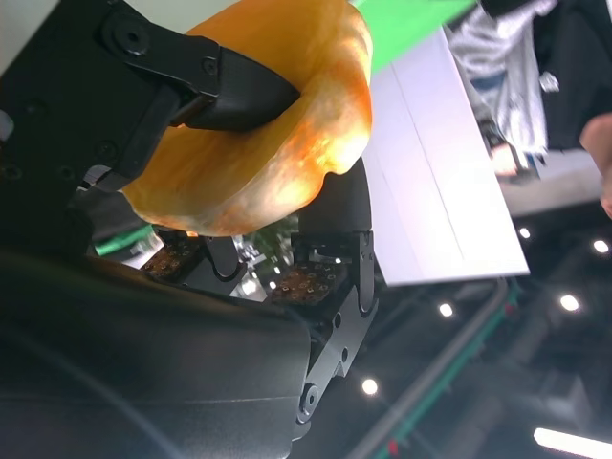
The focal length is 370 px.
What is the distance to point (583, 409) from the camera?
2817mm

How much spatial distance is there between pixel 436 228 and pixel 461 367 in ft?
5.95

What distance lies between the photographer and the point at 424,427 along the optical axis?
10.085ft

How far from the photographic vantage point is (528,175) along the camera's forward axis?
2.28m

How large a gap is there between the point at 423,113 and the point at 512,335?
8.967ft

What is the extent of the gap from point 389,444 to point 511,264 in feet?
5.79

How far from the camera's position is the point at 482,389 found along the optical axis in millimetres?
3276

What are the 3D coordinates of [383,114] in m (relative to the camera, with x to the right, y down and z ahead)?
(0.475, -0.750, 2.430)

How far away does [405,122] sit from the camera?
2.36 m

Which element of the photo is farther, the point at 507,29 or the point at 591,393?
the point at 591,393

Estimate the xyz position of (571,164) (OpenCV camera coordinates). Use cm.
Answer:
(307.1, -75.3, 434.1)

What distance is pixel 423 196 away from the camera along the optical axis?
248.8 cm

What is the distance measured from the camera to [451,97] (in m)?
2.13

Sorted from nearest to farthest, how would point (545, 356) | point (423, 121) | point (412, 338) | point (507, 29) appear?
point (507, 29)
point (423, 121)
point (545, 356)
point (412, 338)

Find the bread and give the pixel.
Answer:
(259, 134)

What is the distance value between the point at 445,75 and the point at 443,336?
3046 mm

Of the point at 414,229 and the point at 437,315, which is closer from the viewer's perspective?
the point at 414,229

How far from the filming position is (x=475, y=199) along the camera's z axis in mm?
2267
